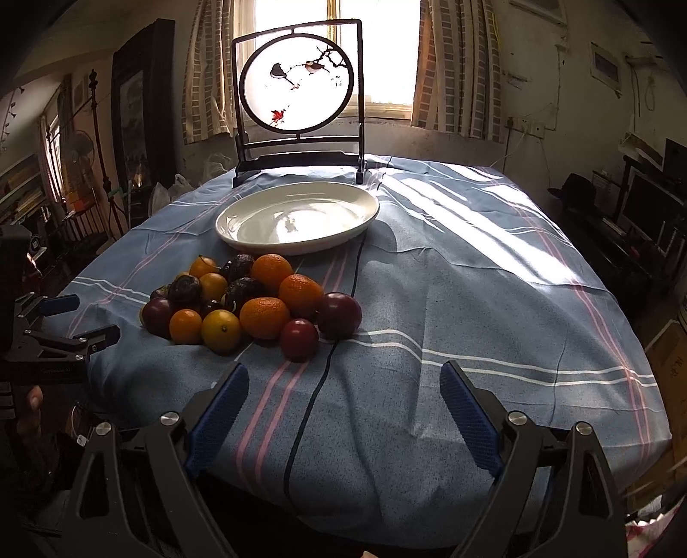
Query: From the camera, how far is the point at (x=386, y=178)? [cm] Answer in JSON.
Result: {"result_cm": 64.5}
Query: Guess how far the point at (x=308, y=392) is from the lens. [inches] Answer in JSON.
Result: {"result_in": 6.6}
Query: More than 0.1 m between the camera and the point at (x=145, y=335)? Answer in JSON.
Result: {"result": true}
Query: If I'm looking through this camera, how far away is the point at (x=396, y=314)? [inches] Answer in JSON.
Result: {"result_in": 9.2}
